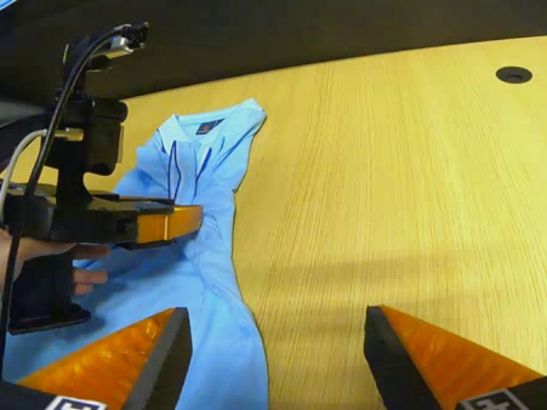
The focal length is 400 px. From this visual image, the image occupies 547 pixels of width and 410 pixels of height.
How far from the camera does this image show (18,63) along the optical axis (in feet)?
2.06

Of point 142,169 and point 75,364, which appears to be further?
point 142,169

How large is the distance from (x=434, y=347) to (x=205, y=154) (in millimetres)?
445

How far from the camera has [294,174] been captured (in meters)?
0.43

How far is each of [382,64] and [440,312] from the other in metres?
0.47

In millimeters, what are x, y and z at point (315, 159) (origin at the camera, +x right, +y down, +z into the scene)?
(48, -58, 434)

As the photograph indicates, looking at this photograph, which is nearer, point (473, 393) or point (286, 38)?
point (473, 393)

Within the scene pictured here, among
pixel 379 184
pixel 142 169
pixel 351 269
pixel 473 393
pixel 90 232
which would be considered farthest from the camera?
pixel 142 169

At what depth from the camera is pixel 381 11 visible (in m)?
0.52

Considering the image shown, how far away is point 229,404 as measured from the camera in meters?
0.25

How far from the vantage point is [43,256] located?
259 millimetres

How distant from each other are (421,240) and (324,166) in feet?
0.51

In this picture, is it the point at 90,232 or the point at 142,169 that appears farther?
the point at 142,169

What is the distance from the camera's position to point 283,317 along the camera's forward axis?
0.970ft

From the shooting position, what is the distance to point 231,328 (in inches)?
11.68

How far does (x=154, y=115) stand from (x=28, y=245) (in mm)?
469

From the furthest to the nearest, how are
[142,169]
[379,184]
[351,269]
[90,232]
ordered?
[142,169] > [379,184] > [351,269] > [90,232]

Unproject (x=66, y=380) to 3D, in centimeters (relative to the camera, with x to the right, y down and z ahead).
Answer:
(-6.2, 6.5, 9.7)

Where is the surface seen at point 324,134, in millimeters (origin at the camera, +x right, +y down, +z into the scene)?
(64, -98, 470)

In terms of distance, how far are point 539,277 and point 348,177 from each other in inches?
8.62

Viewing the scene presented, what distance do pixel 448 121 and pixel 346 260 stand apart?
0.24 meters

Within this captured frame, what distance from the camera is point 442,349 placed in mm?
117

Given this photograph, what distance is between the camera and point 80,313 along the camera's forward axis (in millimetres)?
288
